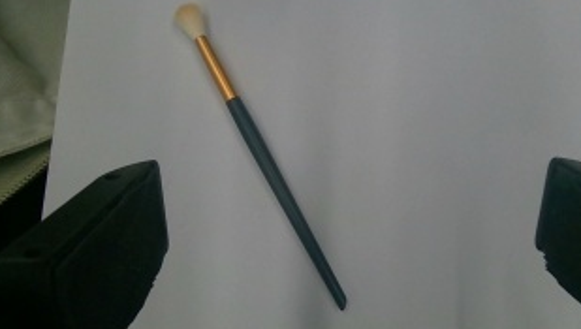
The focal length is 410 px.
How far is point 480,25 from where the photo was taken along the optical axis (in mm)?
197

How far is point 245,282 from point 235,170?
53 millimetres

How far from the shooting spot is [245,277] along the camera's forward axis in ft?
0.633

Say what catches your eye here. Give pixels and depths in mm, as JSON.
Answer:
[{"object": "brush", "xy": [256, 149], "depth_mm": 192}]

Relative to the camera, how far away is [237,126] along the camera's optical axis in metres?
0.194

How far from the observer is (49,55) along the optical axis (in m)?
0.280

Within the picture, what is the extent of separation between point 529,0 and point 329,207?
0.146 meters

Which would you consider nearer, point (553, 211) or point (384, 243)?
point (553, 211)

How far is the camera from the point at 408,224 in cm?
19.1

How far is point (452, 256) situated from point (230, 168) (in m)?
0.113

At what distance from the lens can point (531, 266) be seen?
0.612 ft

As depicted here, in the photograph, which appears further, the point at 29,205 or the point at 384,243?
the point at 29,205

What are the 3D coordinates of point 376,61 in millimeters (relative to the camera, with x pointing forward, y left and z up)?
(199, -43, 51)

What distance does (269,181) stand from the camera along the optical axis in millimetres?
192

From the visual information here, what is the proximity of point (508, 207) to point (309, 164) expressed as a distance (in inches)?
3.83

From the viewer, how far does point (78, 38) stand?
0.682 feet

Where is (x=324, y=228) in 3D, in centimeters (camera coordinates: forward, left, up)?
(19.3, -1.6, -3.0)
